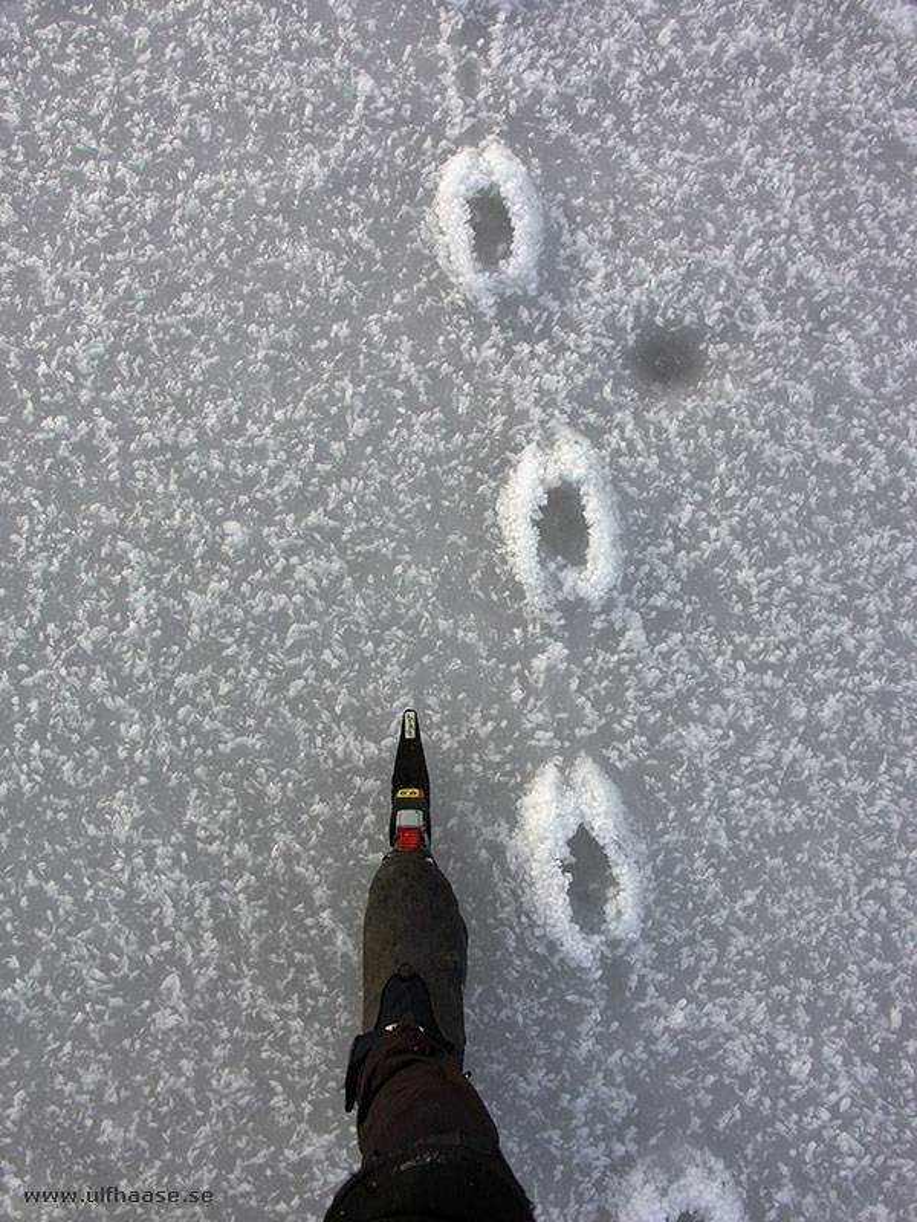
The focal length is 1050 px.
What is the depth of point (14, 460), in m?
1.22
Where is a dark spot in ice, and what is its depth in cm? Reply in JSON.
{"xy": [587, 880], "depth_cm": 118.6}
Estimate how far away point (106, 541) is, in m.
1.21
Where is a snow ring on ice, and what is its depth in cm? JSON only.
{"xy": [554, 851], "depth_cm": 116.9}
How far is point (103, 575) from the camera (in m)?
1.21
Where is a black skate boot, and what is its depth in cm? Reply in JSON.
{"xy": [410, 923], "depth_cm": 111.9}
